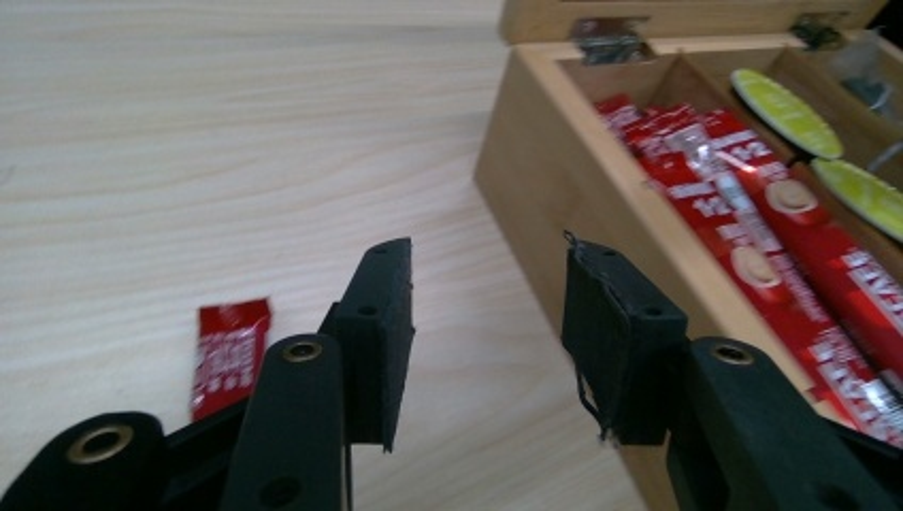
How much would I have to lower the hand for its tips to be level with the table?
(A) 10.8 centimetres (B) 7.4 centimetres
B
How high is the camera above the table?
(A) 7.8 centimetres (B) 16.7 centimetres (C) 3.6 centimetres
B
